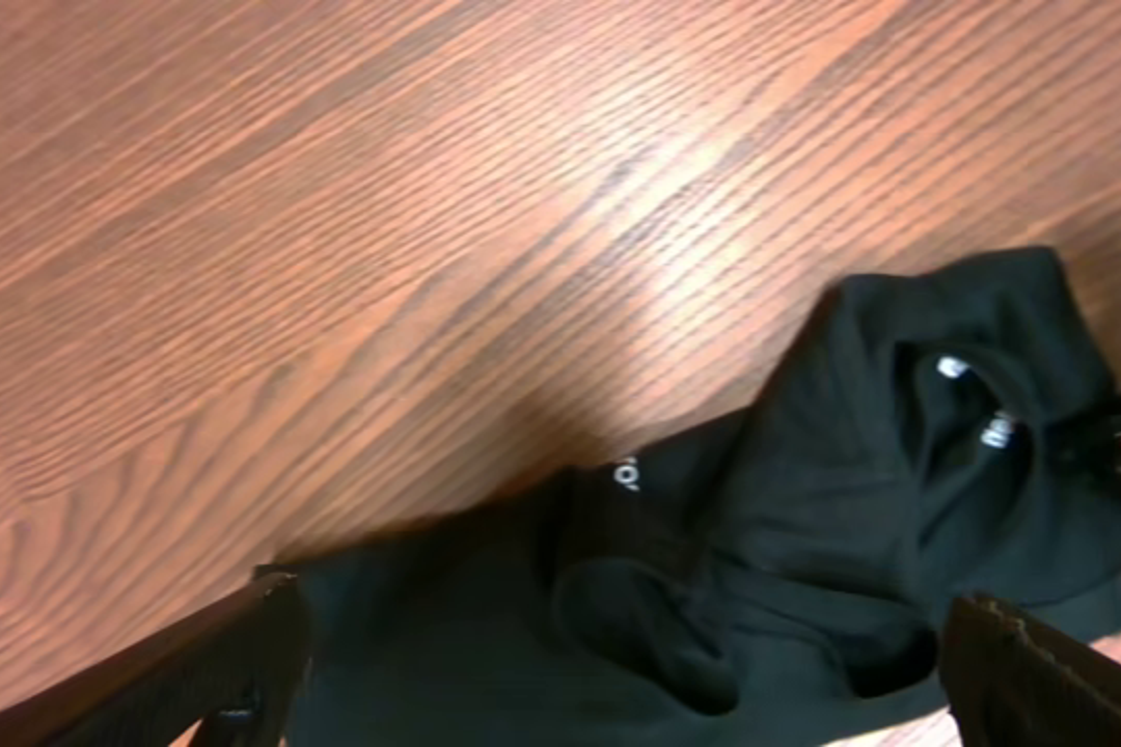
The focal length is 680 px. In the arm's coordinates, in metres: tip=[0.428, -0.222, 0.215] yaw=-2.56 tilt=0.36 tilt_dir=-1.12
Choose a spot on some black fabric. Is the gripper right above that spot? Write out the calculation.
Black fabric: pixel (696, 602)
Where the gripper would land: (606, 403)
Offset right in the picture: about 0.037 m
Offset up in the picture: about -0.080 m
Picture right, in the arm's axes = (cos(yaw), sin(yaw)) = (cos(-2.56), sin(-2.56)) = (-0.836, -0.549)
Picture up, in the arm's axes = (-sin(yaw), cos(yaw)) = (0.549, -0.836)
Move = offset right * picture right + offset up * picture up = 0.037 * (-0.836, -0.549) + (-0.080) * (0.549, -0.836) = (-0.075, 0.047) m
New position = tip + move = (0.428, -0.222) + (-0.075, 0.047) = (0.353, -0.175) m
Length of the move = sqrt((-0.075)^2 + 0.047^2) = 0.089 m
Lined up (within 0.02 m)? 0.089 >= 0.02, so no
